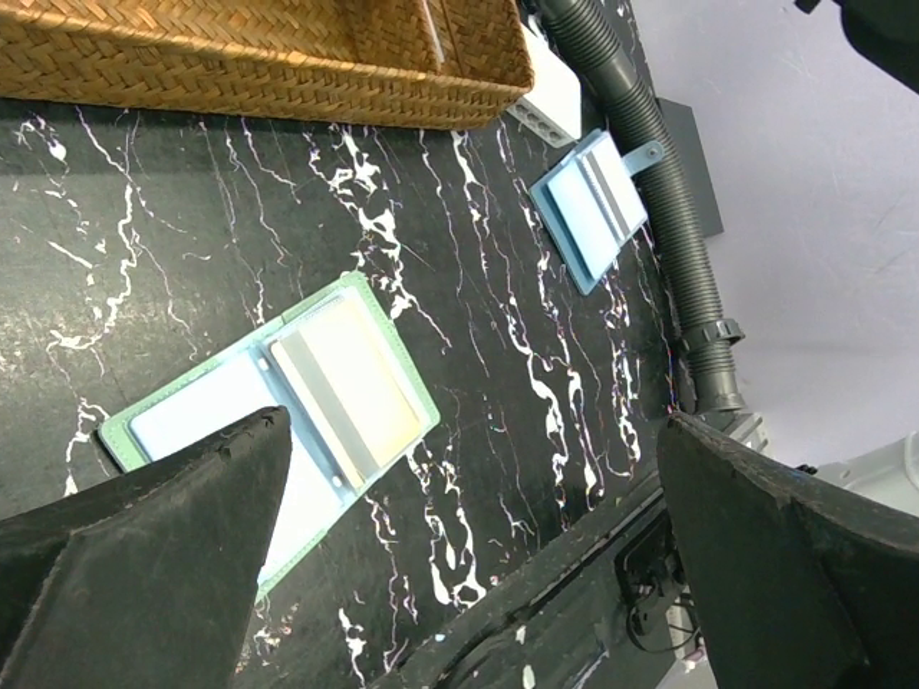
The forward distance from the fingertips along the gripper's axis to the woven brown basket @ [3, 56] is 5.3 inches.
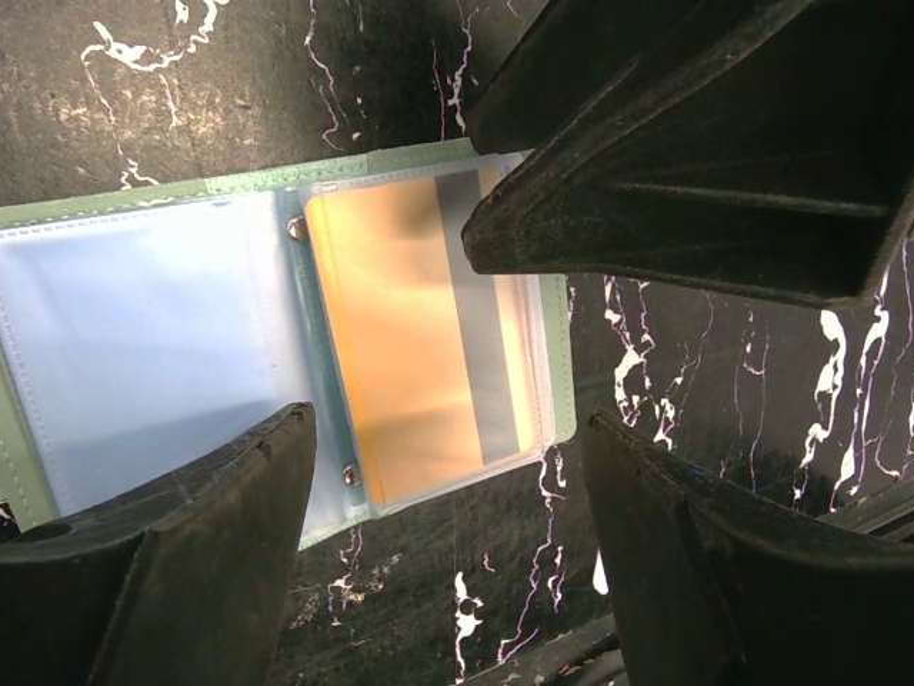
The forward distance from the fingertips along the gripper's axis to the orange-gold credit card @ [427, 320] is 1.3 inches.
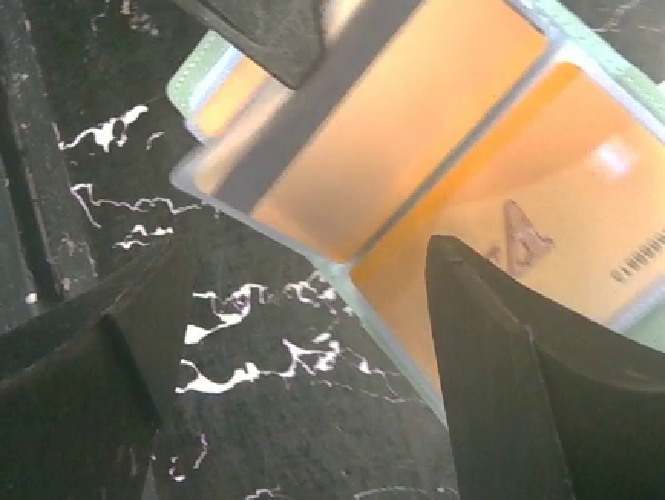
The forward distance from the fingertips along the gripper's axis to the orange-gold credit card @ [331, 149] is 1.2 inches.
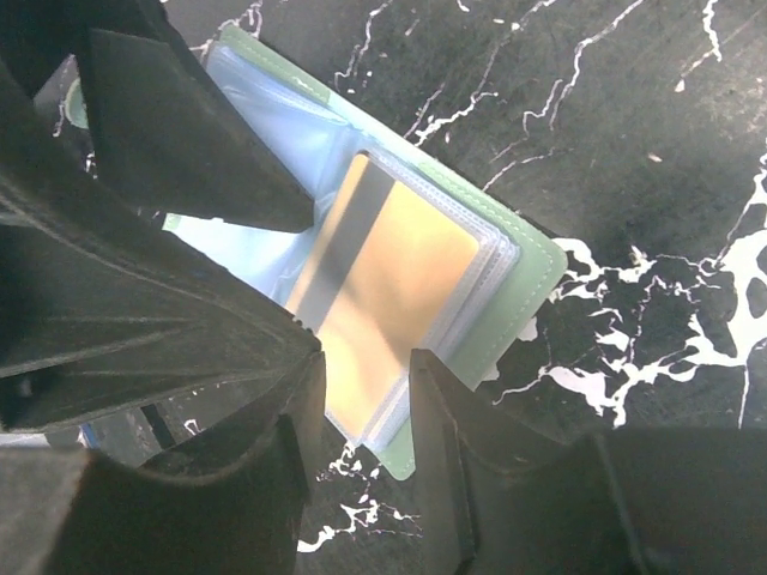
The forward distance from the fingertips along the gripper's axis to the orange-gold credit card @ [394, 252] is 1.4 inches.
